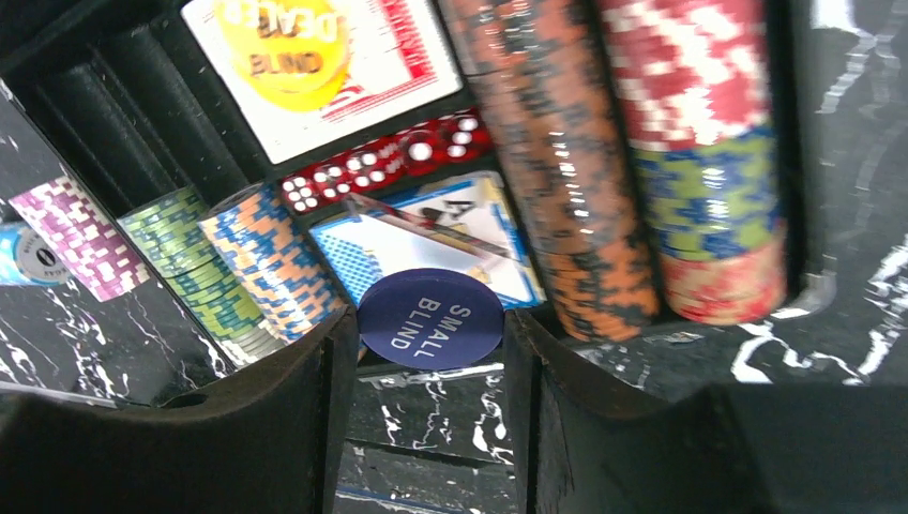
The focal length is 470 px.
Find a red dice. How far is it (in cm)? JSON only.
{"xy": [462, 131], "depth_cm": 17.4}
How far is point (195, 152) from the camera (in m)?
0.22
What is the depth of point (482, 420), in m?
0.30
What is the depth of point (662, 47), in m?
0.13
